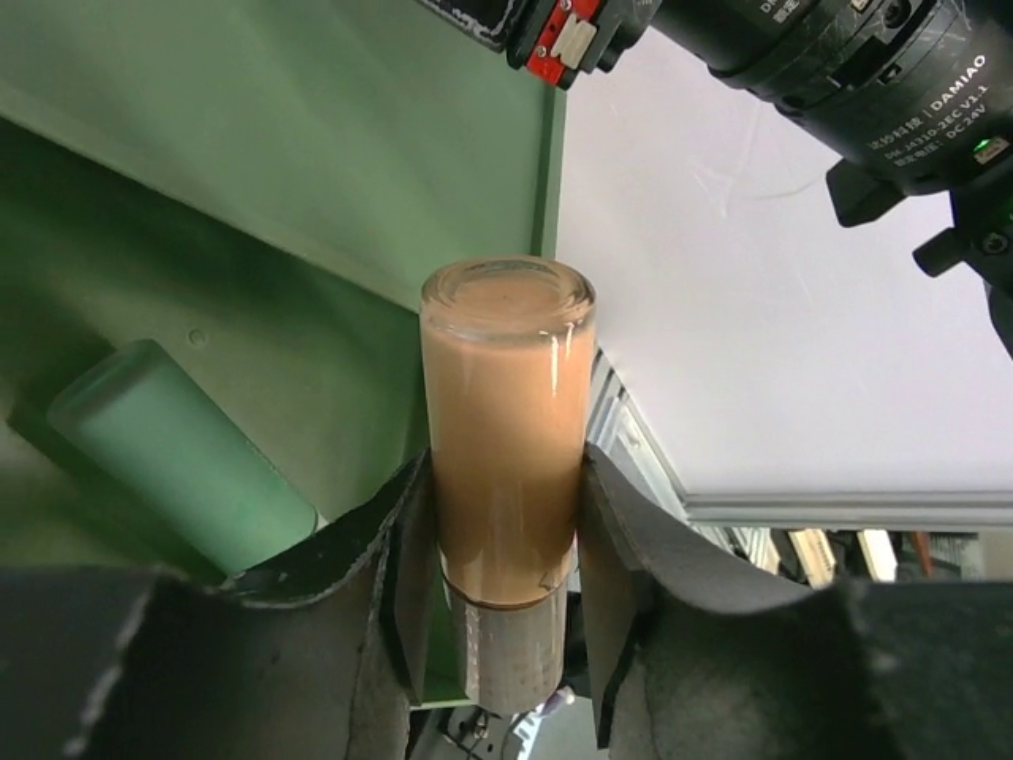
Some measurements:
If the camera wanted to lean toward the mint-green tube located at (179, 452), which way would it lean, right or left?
left
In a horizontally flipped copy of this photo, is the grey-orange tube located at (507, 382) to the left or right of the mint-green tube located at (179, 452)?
left
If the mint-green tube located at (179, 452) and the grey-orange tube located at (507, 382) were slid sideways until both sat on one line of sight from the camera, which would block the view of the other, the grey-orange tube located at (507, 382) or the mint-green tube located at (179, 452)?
the grey-orange tube
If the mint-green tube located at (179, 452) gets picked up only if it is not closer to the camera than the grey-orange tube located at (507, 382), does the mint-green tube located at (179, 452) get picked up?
yes
